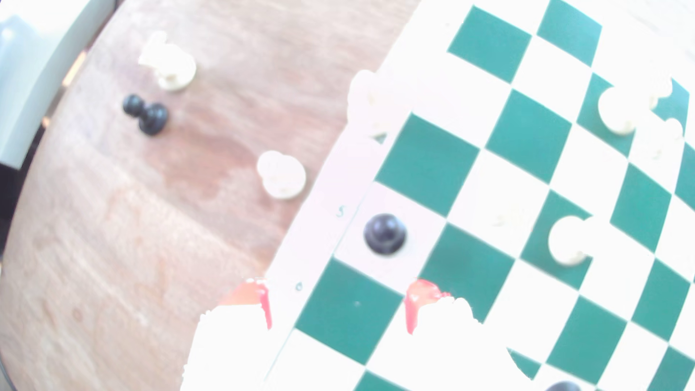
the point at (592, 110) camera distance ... 19.9 cm
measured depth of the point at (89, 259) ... 20.2 cm
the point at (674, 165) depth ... 19.1 cm
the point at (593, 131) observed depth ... 19.7 cm
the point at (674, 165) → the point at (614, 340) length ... 10.4 cm
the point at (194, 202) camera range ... 20.4 cm
